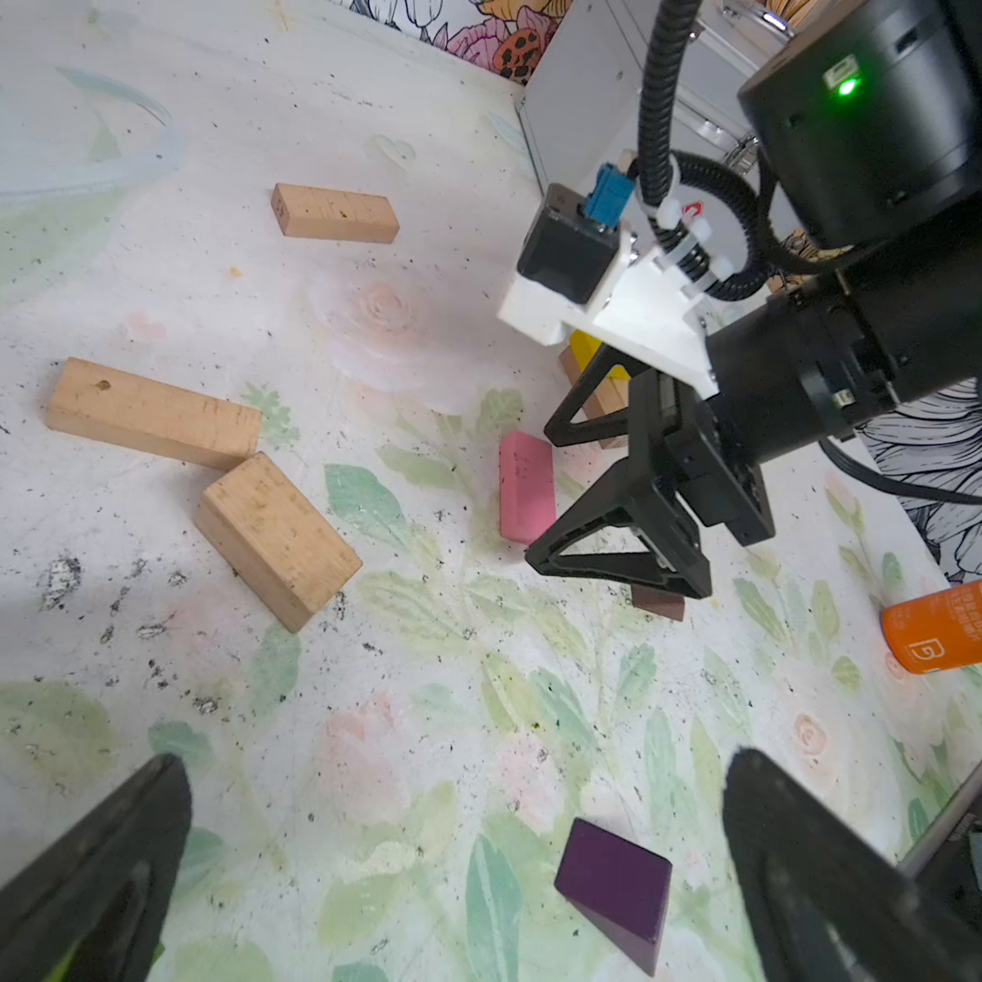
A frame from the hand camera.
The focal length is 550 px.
So how long's the tan block at (259, 520)?
(1) 1.3 cm
(2) 2.2 cm
(3) 5.9 cm
(4) 3.6 cm
Answer: 3
the tan block at (259, 520) or the pink wooden brick at (526, 455) nearer to camera
(1) the pink wooden brick
(2) the tan block
Answer: 2
